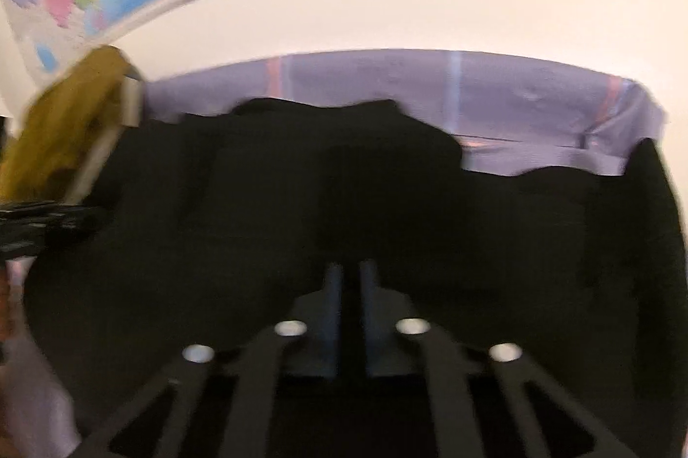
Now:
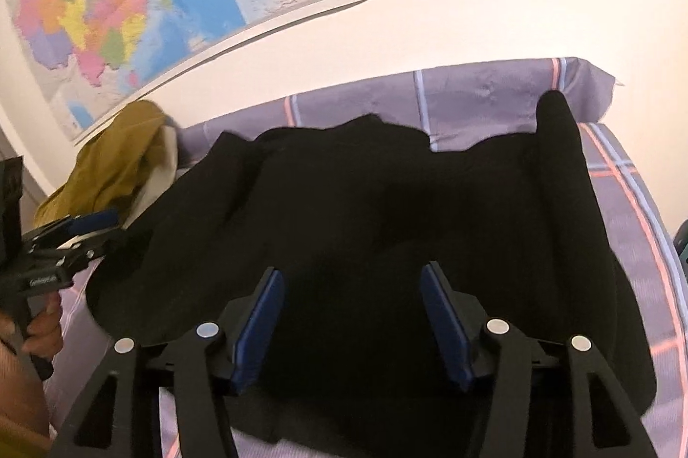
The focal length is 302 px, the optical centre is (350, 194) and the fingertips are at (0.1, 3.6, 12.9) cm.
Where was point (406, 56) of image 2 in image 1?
[444, 30]
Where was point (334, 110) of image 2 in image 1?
[337, 83]
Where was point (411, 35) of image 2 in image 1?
[455, 5]
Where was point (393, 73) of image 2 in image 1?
[422, 49]
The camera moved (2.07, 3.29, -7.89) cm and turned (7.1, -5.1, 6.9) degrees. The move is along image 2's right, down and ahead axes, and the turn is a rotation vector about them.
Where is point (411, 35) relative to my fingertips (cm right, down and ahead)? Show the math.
In image 1: (455, 5)
Lens distortion: too large to triangulate
Estimated depth ≈ 28.7 cm
Right of the camera ≈ 6.5 cm
Down from the camera ≈ -17.1 cm
Offset = (right, down, depth) − fingertips = (6.5, -17.1, 28.7) − (0.1, 3.6, 12.9) = (6.4, -20.7, 15.8) cm
If I closed now, would that point be between the fingertips? no
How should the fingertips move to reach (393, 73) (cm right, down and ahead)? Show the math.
In image 1: (422, 49)
Lens distortion: large, but it has little effect on this depth
Corrected for the turn = (422, 49) rotated by (-7.1, 5.1, -6.9) degrees = (431, 81)
Parallax in x = 431 − 393 = 38 px
Pixels from centre = 431 − 350 = 81 px
Depth = (focal length × move right − pixels from centre × move ahead) ÷ parallax = (302 × 2.07 − 81 × (-7.89)) ÷ 38 = (625.14 − (-639.09)) ÷ 38 = 1264.23 ÷ 38 = 33.3 cm
Right of the camera ≈ 5.0 cm
Down from the camera ≈ -14.2 cm
Offset = (right, down, depth) − fingertips = (5.0, -14.2, 33.3) − (0.1, 3.6, 12.9) = (4.9, -17.8, 20.4) cm
If I closed now, would that point be between the fingertips? no
